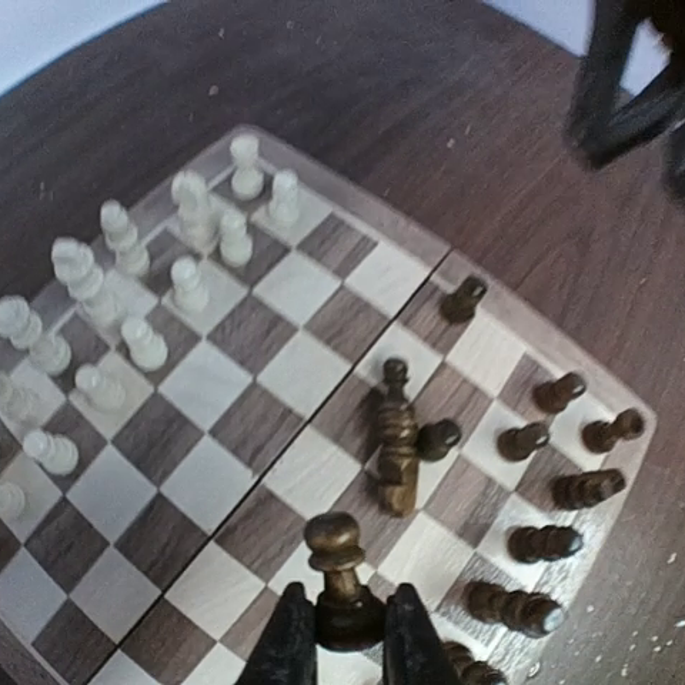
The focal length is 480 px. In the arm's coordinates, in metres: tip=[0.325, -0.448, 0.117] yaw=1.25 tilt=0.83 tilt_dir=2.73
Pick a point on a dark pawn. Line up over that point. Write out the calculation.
Dark pawn: pixel (350, 612)
Where the gripper would land: (351, 605)
Offset right in the picture ≈ -0.001 m
Offset up in the picture ≈ -0.001 m
Picture right, in the arm's axes = (cos(yaw), sin(yaw)) = (cos(1.25), sin(1.25)) = (0.315, 0.949)
Picture up, in the arm's axes = (-sin(yaw), cos(yaw)) = (-0.949, 0.315)
Move = offset right · picture right + offset up · picture up = -0.001 · (0.315, 0.949) + (-0.001) · (-0.949, 0.315) = (0.001, -0.001) m
New position = tip + move = (0.325, -0.448) + (0.001, -0.001) = (0.326, -0.449) m
Length of the move = √(0.001² + (-0.001)²) = 0.001 m
Lined up to begin with (within 0.02 m)? 0.001 < 0.02, so yes
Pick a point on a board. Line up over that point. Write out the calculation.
Board: pixel (143, 567)
Where the gripper would land: (351, 605)
Offset right in the picture ≈ -0.074 m
Offset up in the picture ≈ 0.000 m
Picture right, in the arm's axes = (cos(yaw), sin(yaw)) = (cos(1.25), sin(1.25)) = (0.315, 0.949)
Picture up, in the arm's axes = (-sin(yaw), cos(yaw)) = (-0.949, 0.315)
Move = offset right · picture right + offset up · picture up = -0.074 · (0.315, 0.949) + 0.000 · (-0.949, 0.315) = (-0.023, -0.070) m
New position = tip + move = (0.325, -0.448) + (-0.023, -0.070) = (0.302, -0.518) m
Length of the move = √((-0.023)² + (-0.070)²) = 0.074 m
Lined up to begin with (within 0.02 m)? 0.074 ≥ 0.02, so no
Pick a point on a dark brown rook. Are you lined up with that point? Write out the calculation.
Dark brown rook: pixel (600, 435)
Where the gripper would land: (351, 605)
Offset right in the picture ≈ 0.122 m
Offset up in the picture ≈ 0.056 m
Picture right, in the arm's axes = (cos(yaw), sin(yaw)) = (cos(1.25), sin(1.25)) = (0.315, 0.949)
Picture up, in the arm's axes = (-sin(yaw), cos(yaw)) = (-0.949, 0.315)
Move = offset right · picture right + offset up · picture up = 0.122 · (0.315, 0.949) + 0.056 · (-0.949, 0.315) = (-0.015, 0.133) m
New position = tip + move = (0.325, -0.448) + (-0.015, 0.133) = (0.310, -0.315) m
Length of the move = √((-0.015)² + 0.133²) = 0.134 m
Lined up (within 0.02 m)? 0.134 ≥ 0.02, so no
